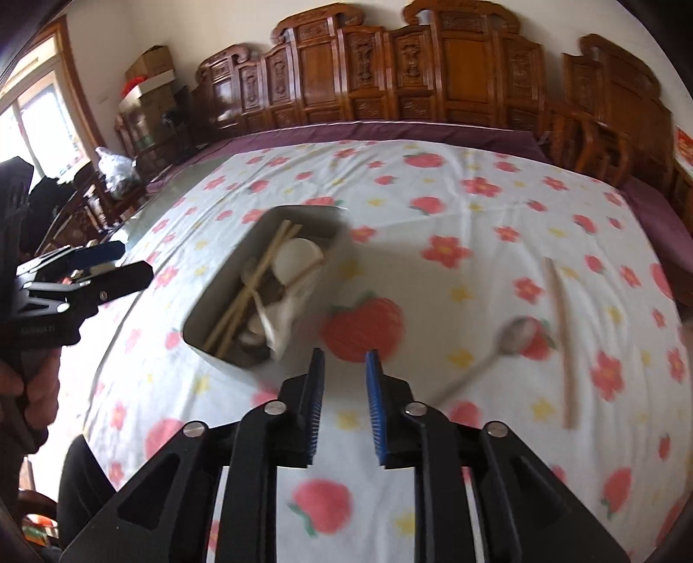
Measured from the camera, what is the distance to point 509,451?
0.173 ft

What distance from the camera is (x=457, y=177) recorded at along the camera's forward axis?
0.40 meters

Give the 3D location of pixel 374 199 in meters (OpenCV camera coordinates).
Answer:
(0.044, -0.143, 0.394)

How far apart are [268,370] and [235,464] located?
0.14m

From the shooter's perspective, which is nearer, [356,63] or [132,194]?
[356,63]

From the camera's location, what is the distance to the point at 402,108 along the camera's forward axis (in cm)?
97.2

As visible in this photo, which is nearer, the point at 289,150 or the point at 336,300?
the point at 336,300

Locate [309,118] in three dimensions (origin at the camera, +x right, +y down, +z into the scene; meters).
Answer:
(-0.188, -0.906, 1.171)

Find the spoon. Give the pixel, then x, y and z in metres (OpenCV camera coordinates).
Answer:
[498,351], at (0.141, 0.054, 0.212)

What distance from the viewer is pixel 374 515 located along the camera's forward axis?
0.485ft

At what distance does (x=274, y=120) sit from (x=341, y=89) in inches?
17.44

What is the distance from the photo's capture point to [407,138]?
0.82m

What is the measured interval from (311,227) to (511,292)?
252 mm

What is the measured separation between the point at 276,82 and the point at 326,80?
31.1 cm

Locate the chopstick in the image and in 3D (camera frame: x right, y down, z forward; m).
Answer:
[561, 338], at (0.218, 0.046, 0.201)

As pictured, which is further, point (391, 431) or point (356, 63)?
point (356, 63)

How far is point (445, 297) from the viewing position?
0.26m

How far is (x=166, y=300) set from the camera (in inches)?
13.39

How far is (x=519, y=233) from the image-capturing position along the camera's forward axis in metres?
0.30
